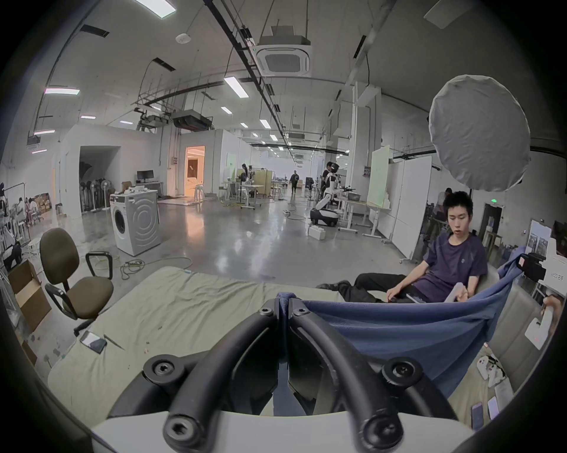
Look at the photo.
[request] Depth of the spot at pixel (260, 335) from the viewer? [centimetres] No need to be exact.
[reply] 7 centimetres
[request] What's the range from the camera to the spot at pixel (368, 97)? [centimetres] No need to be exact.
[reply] 302 centimetres
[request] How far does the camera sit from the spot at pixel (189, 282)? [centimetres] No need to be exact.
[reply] 87 centimetres
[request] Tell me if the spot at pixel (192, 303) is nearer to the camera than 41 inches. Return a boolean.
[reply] true
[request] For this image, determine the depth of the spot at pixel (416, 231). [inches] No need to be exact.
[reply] 90 inches
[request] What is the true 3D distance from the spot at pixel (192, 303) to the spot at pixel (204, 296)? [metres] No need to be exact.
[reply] 0.08 metres
